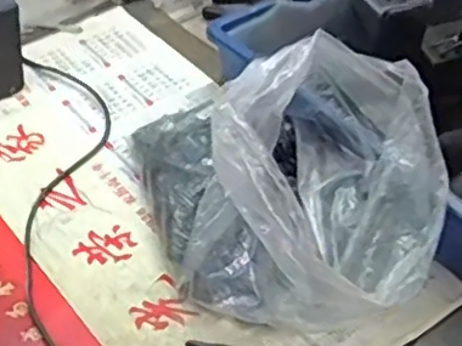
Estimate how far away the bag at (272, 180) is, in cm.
58.3
